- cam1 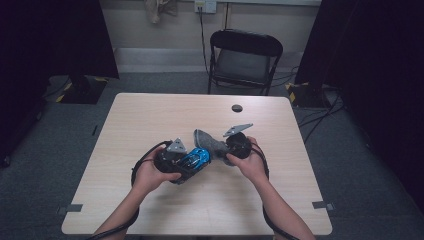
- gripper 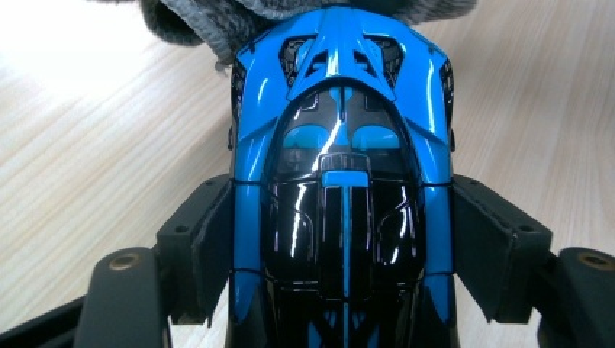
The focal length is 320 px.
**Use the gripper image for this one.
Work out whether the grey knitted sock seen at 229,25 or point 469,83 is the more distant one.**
point 469,83

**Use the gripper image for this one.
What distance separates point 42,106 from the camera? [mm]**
189

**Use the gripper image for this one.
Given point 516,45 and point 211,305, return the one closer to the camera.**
point 211,305

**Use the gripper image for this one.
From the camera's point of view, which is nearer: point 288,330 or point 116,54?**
point 288,330

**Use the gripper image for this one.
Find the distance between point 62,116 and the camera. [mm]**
186

